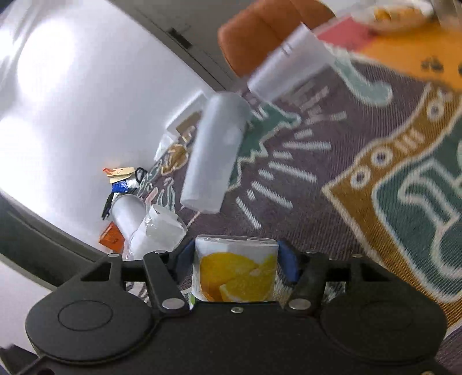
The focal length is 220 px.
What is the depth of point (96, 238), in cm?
230.6
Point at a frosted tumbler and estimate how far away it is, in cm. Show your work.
Pixel: (227, 112)
Opposite edges: (194, 145), (235, 158)
Apparent size = √((235 - 194)² + (158 - 145)²) = 43 px
Actual size ≈ 6.4 cm
Distance = focal length × actual size / apparent size = 220 × 6.4 / 43 = 32.7 cm
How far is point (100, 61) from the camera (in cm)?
120.6
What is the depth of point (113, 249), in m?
2.316
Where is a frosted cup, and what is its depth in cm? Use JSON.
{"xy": [234, 268], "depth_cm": 11.0}
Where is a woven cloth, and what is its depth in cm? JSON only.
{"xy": [350, 164], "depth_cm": 18.6}
